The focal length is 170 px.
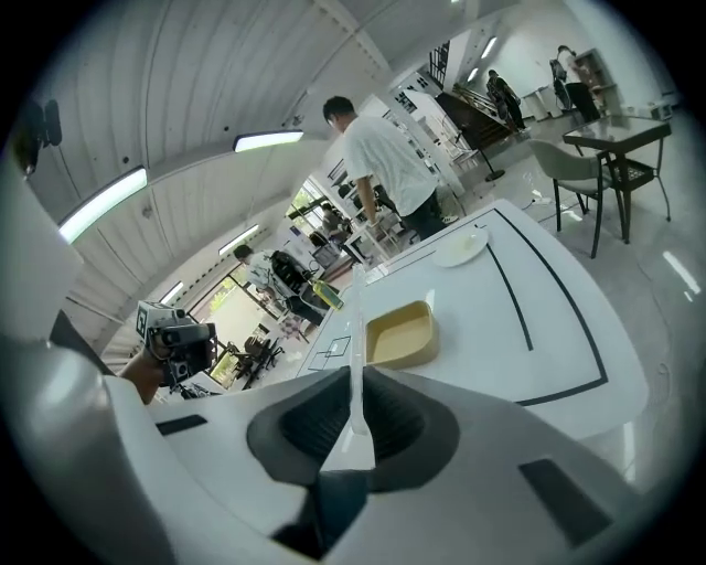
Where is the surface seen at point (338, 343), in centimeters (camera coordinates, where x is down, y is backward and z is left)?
(19.6, -53.3, 5.7)

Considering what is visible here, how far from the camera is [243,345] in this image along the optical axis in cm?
410.4

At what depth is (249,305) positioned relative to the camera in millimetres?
4523

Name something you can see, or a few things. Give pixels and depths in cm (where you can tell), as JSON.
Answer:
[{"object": "thin white strip", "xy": [354, 363]}, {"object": "shallow yellow tray", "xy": [400, 332], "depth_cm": 35.1}, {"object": "white plate", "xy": [462, 248], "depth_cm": 38.4}]

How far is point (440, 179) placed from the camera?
2853 millimetres

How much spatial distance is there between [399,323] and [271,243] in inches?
225.83

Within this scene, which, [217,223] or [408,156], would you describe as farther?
[217,223]

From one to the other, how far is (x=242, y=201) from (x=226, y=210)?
1.255 ft

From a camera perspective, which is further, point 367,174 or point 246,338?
point 246,338

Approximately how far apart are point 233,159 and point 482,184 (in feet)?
14.218

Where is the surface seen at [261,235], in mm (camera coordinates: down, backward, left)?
(-1612, -4939, 3064)

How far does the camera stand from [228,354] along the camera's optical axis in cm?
374.1

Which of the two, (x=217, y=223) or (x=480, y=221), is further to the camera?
(x=217, y=223)

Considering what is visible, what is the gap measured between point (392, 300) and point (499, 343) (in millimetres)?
316

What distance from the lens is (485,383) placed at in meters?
0.170

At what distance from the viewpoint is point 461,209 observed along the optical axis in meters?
2.465

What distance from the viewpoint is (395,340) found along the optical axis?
347mm

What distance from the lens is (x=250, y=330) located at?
437.3 cm
